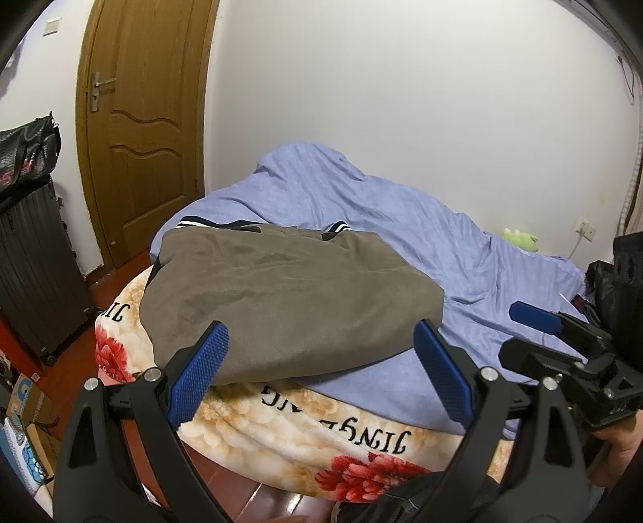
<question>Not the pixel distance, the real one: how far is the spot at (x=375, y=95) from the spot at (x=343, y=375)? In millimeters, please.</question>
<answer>1182 millimeters</answer>
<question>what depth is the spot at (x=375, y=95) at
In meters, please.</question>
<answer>0.986 meters</answer>
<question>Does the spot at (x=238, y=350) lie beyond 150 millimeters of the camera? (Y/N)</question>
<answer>Y</answer>
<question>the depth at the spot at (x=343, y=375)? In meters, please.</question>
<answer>0.367 meters</answer>
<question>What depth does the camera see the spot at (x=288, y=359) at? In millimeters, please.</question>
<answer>295 millimeters</answer>
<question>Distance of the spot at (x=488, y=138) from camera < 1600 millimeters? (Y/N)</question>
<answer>Y</answer>
